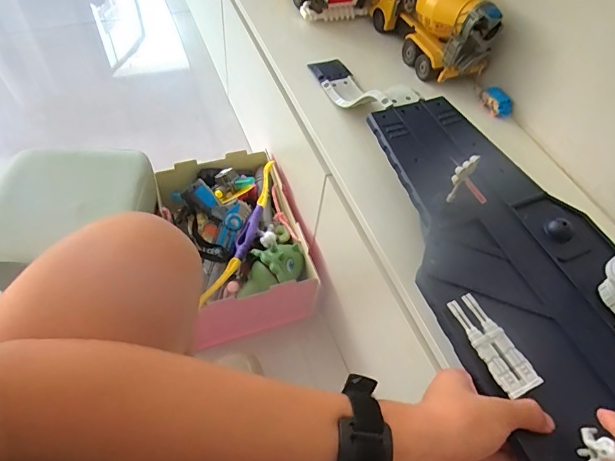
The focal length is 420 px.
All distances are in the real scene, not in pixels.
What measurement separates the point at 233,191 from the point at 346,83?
30.8 centimetres

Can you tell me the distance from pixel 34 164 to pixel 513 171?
759mm

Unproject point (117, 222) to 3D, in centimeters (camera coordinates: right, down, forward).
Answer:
(-14.8, -0.6, 32.2)

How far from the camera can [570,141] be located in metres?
0.616

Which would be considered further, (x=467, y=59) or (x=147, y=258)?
(x=467, y=59)

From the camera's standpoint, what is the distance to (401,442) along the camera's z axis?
28.0 cm

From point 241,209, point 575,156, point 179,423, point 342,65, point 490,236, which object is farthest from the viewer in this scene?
point 241,209

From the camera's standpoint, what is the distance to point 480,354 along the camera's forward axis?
363 mm

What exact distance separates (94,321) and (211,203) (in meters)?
0.495

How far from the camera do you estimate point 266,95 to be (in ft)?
3.679

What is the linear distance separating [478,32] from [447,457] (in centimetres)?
58.5

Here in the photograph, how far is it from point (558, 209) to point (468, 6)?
1.122ft

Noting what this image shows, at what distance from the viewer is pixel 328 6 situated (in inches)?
29.94

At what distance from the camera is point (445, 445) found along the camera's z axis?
0.287 m

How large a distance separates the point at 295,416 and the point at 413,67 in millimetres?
645

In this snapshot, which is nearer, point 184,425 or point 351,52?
point 184,425

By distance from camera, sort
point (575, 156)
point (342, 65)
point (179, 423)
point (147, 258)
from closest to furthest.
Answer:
point (179, 423) → point (147, 258) → point (575, 156) → point (342, 65)

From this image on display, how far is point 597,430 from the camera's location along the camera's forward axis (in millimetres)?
325

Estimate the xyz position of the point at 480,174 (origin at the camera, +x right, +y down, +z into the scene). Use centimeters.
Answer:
(19.9, -6.4, 48.9)

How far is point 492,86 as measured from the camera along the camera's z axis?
2.329 feet

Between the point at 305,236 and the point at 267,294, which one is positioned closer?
the point at 267,294

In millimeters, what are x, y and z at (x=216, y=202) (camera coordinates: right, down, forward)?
(-174, -52, 790)

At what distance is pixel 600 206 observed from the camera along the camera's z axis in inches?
23.80
